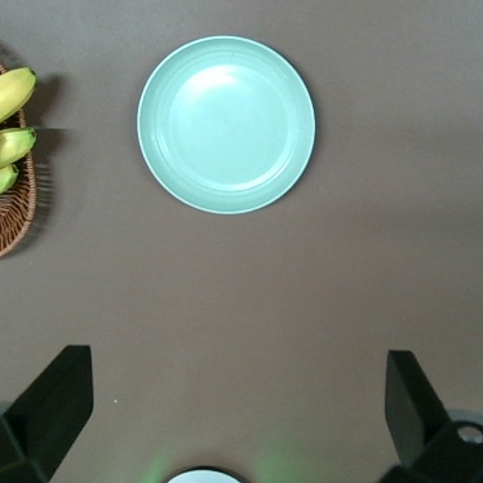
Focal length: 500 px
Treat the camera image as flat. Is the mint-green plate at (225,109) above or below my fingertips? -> The mint-green plate at (225,109) appears above the fingertips in the camera image.
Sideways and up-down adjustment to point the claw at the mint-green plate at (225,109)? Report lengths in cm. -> Go 4.3 centimeters left and 11.7 centimeters up.
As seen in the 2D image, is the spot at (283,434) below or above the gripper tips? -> The spot at (283,434) appears below the gripper tips in the 2D image.
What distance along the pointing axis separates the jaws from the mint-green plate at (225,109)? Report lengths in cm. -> Looks like 41.9 centimeters.
